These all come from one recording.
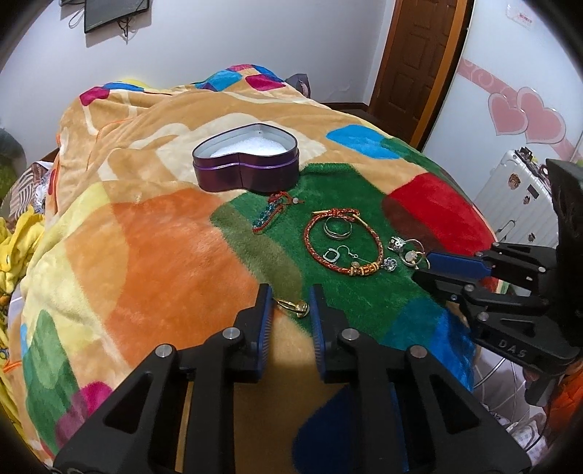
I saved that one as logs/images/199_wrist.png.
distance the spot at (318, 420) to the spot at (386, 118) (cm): 226.8
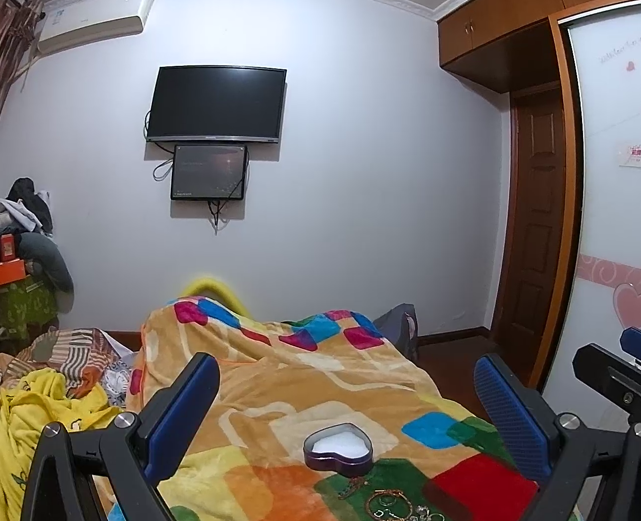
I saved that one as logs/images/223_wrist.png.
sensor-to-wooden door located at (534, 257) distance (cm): 173.6
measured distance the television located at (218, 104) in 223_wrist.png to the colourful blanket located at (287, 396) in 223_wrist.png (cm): 145.5
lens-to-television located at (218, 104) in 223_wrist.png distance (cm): 138.7
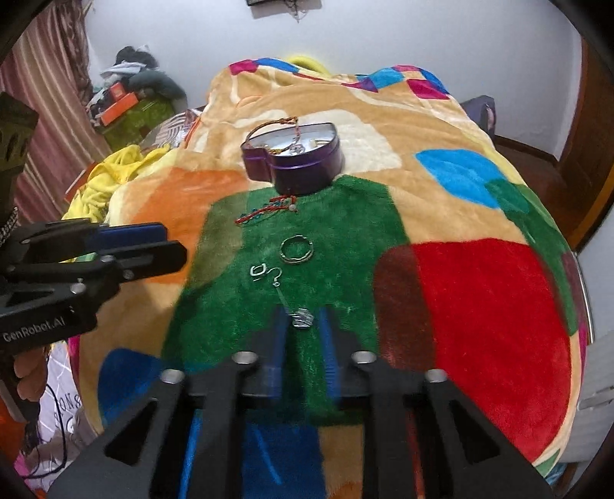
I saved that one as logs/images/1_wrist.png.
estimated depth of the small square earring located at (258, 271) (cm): 14.7
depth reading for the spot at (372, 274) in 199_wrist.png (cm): 14.3
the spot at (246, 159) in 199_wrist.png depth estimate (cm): 17.5
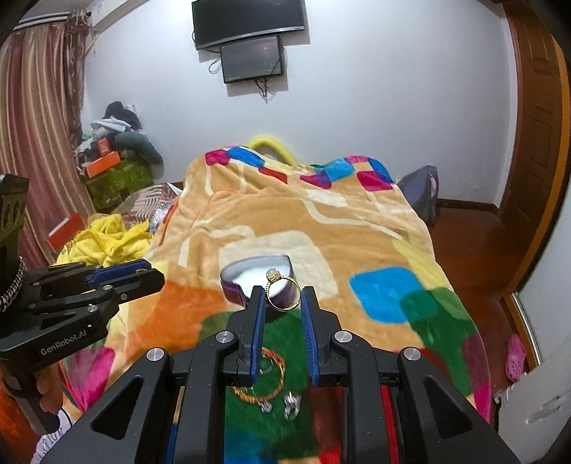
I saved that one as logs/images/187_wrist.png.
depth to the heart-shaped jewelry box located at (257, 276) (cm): 31.1
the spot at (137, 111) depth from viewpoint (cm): 139.2
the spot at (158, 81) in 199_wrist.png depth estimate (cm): 94.7
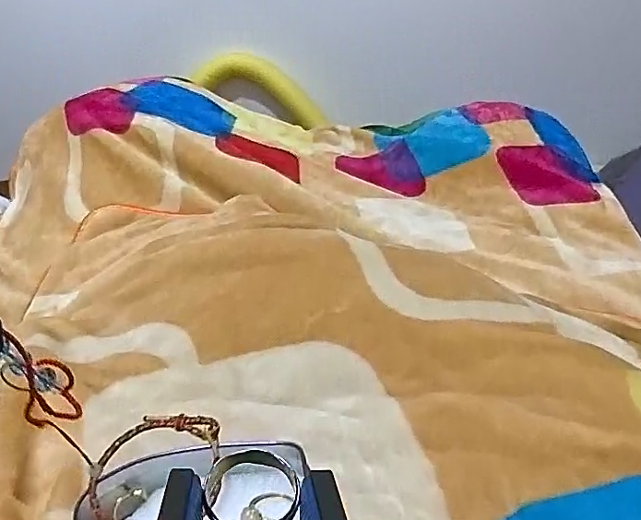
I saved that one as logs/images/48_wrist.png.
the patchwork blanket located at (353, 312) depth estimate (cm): 33.5
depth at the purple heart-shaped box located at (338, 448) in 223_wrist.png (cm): 39.1
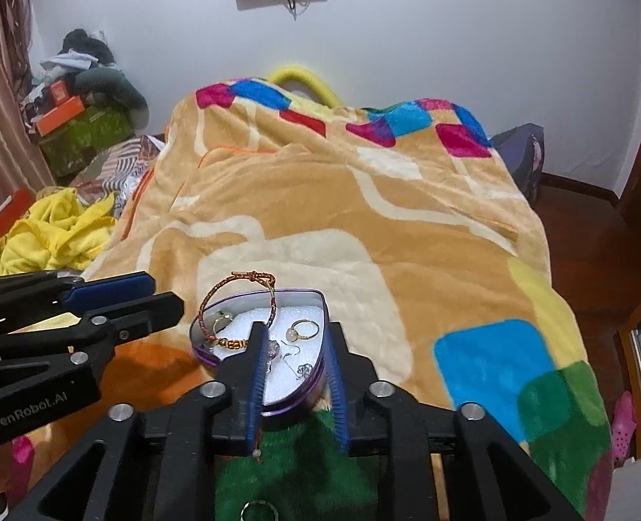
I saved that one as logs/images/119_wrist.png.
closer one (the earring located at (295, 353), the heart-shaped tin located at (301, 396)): heart-shaped tin
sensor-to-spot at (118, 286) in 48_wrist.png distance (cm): 37.7
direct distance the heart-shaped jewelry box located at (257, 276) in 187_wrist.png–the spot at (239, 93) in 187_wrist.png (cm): 144.1
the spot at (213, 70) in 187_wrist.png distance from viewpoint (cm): 121.3
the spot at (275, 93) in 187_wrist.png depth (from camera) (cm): 129.0
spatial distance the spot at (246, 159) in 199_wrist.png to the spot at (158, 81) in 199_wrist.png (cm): 140.5
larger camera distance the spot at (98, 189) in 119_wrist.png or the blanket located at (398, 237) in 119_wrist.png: spot at (98, 189) in 119_wrist.png
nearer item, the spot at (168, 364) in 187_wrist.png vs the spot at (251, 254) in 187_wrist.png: spot at (168, 364) in 187_wrist.png
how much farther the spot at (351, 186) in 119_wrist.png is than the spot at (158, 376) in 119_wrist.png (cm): 13.9
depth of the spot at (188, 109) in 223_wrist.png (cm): 135.0
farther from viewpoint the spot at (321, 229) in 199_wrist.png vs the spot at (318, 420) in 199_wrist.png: spot at (321, 229) in 199_wrist.png
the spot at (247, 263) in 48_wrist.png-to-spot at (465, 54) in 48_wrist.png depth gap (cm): 99.5
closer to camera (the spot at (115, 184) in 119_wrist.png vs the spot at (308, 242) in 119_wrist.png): spot at (308, 242) in 119_wrist.png
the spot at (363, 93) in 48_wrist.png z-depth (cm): 145.4
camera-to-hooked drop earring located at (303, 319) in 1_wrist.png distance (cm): 12.0
